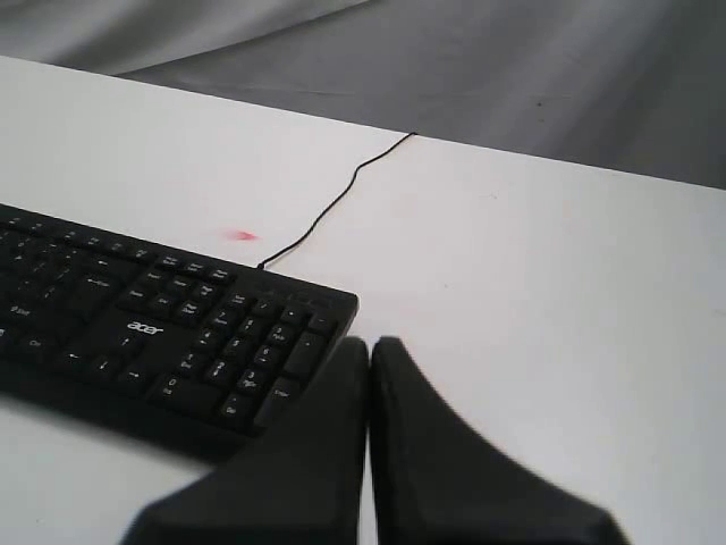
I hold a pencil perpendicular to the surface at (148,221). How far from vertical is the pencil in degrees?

0

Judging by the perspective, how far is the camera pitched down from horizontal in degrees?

36

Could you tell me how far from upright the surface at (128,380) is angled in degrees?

83

